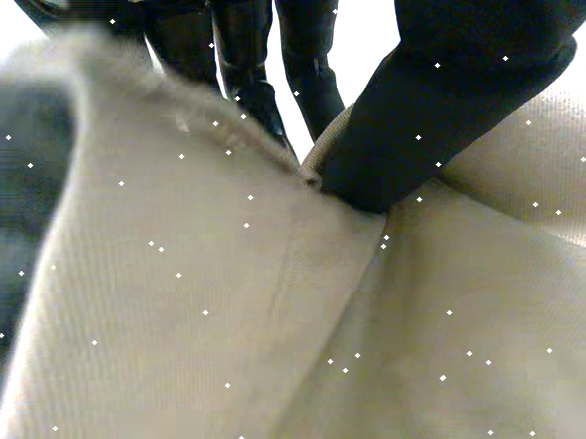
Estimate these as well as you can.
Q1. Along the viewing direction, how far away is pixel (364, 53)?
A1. 70.3 cm.

